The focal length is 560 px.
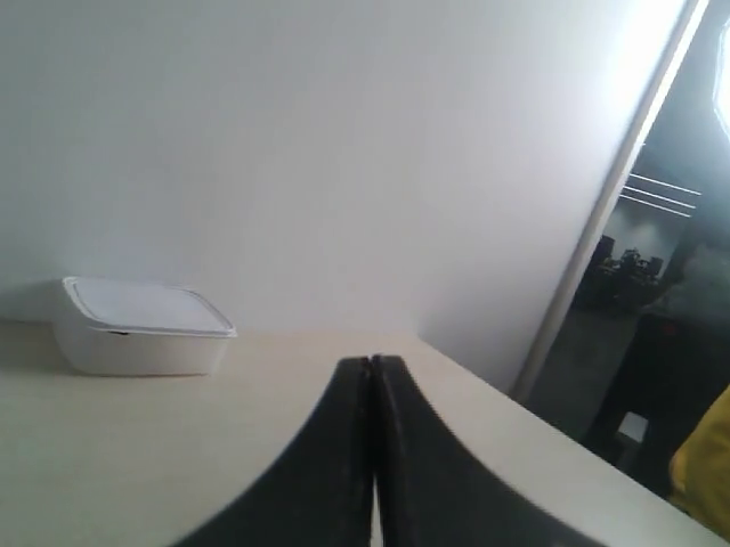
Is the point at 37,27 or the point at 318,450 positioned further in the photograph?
the point at 37,27

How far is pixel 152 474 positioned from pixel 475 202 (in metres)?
0.786

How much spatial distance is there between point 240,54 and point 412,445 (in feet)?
2.212

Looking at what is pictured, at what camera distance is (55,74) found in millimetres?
571

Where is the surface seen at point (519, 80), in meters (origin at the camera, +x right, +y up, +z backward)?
(0.286, 0.308, -1.033)

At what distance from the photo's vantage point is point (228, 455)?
0.556m

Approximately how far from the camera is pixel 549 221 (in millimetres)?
1308

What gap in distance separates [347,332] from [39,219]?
1.805 ft

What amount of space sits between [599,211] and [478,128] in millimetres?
551

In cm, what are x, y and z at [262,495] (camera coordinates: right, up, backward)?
(-1.2, -3.0, -6.8)

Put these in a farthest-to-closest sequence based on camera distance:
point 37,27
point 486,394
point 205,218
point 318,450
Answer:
1. point 486,394
2. point 205,218
3. point 37,27
4. point 318,450

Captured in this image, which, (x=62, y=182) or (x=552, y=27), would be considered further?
(x=552, y=27)

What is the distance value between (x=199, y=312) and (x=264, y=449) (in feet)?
0.677

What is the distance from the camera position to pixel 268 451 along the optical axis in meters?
0.586

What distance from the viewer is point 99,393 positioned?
0.575 m

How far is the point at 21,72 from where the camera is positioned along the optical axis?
55.2cm

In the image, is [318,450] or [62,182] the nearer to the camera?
[318,450]

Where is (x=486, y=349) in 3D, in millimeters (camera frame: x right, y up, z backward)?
(298, -244, -1358)

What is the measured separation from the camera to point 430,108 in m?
0.923

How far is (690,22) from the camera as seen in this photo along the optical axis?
1.250 meters

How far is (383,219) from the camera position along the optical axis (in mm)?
959

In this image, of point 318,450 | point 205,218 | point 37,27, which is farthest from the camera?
point 205,218

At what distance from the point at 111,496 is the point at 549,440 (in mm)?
696
